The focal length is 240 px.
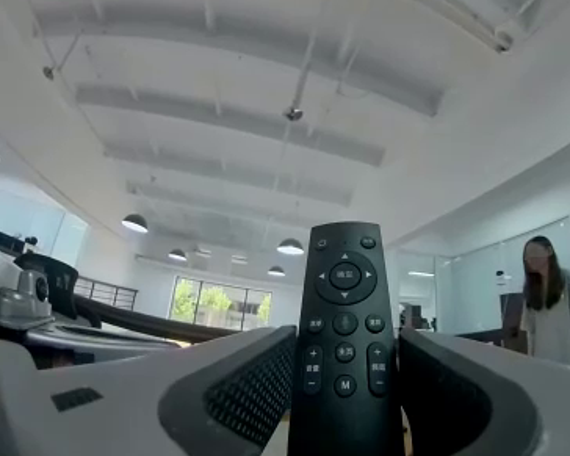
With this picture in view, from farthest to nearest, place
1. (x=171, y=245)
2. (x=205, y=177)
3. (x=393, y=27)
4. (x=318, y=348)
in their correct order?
(x=171, y=245) > (x=205, y=177) > (x=393, y=27) > (x=318, y=348)

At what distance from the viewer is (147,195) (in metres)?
5.519

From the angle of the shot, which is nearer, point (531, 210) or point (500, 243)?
point (531, 210)

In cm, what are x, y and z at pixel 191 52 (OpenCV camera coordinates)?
(-114.9, -192.0, 233.0)

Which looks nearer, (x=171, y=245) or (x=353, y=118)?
(x=353, y=118)

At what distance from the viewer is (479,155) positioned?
62.86 inches

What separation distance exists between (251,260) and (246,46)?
210.75 inches

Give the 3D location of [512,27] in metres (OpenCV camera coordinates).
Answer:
(1.813, -1.753, 1.015)

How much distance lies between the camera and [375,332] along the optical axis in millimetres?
108

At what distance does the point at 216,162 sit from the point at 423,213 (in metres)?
3.945

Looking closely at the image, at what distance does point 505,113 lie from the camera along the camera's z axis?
4.312 feet

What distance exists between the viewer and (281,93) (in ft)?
9.664

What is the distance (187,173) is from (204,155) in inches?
20.76

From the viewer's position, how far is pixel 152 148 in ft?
14.722

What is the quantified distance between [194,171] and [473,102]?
15.663 ft

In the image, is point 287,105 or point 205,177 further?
point 205,177

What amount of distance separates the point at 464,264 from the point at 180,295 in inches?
268.49

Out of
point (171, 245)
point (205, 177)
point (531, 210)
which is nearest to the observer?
point (531, 210)

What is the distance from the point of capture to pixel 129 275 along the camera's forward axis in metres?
6.604

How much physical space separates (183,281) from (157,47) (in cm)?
549.2

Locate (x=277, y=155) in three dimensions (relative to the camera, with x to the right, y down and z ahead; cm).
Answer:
(-15.3, -127.6, 418.8)

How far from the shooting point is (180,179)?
16.945ft

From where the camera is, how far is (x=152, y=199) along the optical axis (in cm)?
565.0
